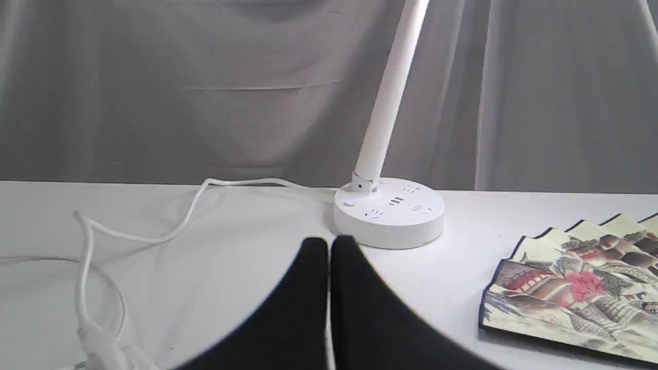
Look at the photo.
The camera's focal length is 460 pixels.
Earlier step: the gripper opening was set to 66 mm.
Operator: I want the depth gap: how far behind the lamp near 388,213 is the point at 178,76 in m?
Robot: 0.88
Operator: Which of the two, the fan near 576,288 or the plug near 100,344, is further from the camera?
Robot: fan
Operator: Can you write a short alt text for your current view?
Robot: A white table in front of a grey curtain holds a round white base with a pole, a white cord and a colourful pleated item.
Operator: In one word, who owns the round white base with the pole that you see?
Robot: Unknown
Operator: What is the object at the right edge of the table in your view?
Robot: A pleated, patterned folding fan
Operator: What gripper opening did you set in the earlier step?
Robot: I set the gripper opening to 66 mm.
